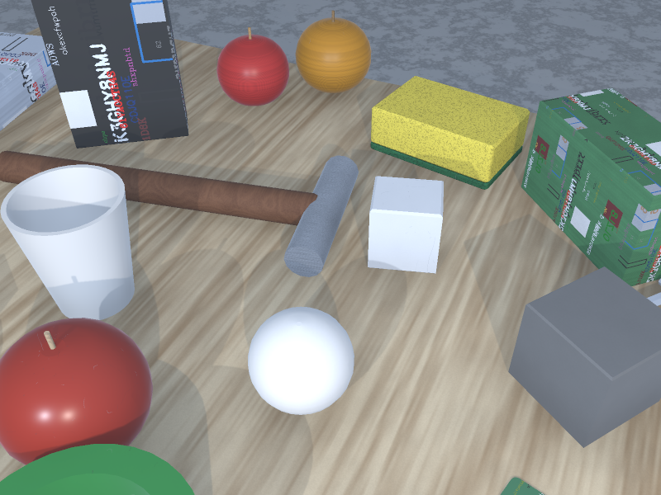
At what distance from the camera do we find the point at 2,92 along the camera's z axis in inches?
23.06

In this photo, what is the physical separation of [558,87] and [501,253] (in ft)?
7.867

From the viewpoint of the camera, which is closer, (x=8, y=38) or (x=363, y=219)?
(x=363, y=219)

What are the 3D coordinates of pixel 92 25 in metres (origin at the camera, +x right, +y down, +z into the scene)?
(-0.182, -0.170, 0.505)

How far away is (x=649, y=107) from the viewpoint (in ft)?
8.207

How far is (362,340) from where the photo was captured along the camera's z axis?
0.400m

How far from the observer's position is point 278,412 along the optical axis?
361 millimetres

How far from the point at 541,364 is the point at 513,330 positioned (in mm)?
57

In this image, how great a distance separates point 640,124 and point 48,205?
388 mm

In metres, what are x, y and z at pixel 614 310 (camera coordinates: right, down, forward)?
(0.145, 0.032, 0.338)

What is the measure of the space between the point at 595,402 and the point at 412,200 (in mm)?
165

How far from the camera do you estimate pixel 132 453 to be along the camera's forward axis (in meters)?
0.289

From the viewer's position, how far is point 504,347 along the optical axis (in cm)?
39.4

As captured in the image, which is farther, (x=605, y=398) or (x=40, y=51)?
(x=40, y=51)

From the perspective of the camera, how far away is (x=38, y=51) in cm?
62.9

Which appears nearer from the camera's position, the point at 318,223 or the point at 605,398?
the point at 605,398

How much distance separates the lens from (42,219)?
0.408m
